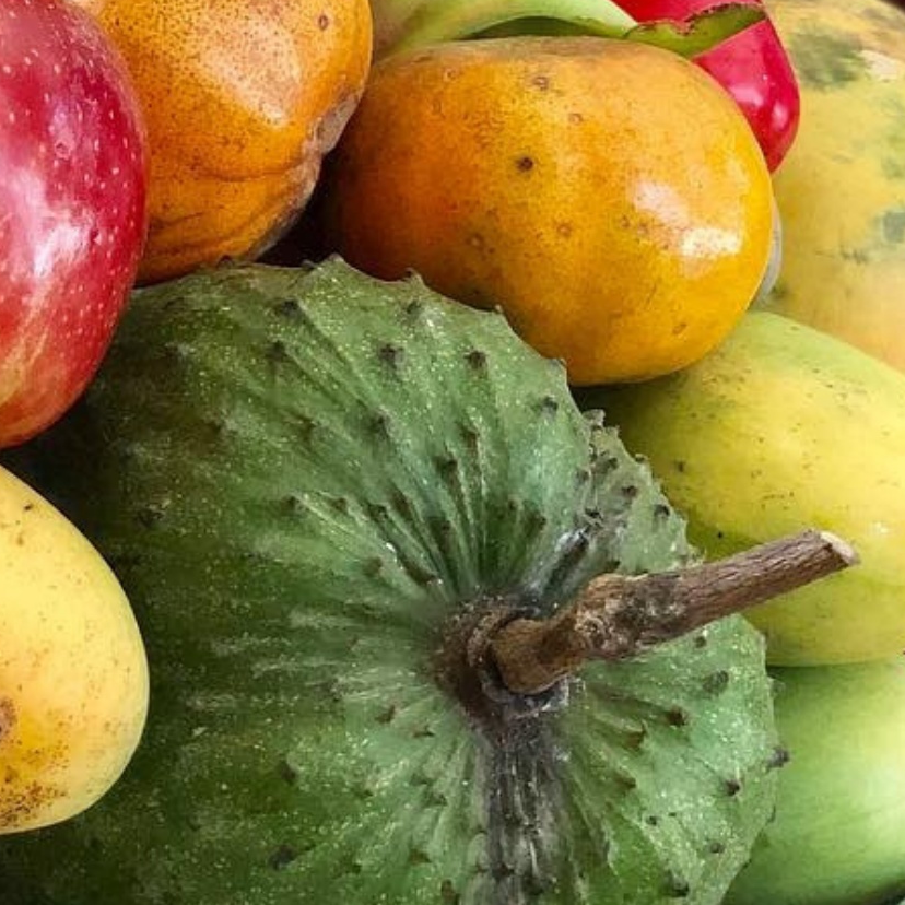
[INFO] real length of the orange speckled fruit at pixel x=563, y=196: 3.0 inches
